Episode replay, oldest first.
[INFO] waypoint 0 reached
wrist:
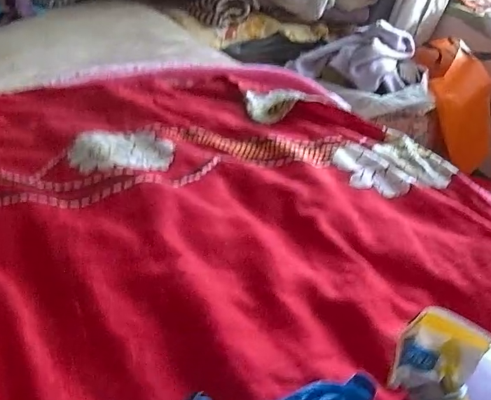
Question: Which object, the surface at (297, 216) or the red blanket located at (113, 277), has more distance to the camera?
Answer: That's the surface at (297, 216).

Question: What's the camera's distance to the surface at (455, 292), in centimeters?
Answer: Maybe 27.8 centimeters.

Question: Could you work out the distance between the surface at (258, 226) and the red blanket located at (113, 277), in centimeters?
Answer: It's about 11.2 centimeters.

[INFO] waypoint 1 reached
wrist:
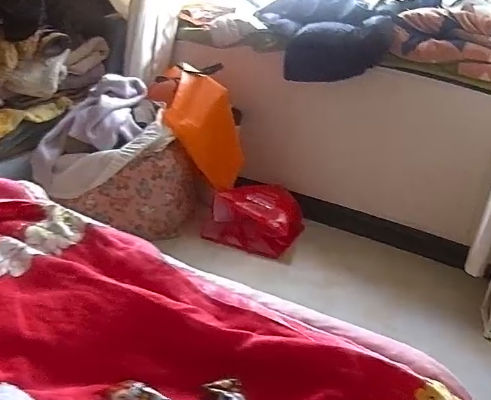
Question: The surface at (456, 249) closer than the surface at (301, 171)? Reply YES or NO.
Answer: YES

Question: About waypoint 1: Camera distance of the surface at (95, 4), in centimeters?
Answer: Depth: 169.3 centimeters.

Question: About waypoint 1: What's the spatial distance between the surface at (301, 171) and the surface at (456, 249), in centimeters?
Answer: Around 66.1 centimeters, point to point.

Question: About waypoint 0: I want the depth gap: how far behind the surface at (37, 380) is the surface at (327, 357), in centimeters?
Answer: Depth difference is 2.9 centimeters.

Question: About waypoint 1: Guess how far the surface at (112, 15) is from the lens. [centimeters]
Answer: About 172.2 centimeters from the camera.

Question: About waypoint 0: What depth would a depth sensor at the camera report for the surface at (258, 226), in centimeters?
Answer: It's roughly 30.9 centimeters from the lens.

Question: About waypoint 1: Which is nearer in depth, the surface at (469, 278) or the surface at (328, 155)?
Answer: the surface at (469, 278)

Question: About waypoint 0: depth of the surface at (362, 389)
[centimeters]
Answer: The surface at (362, 389) sits about 17.2 centimeters away.

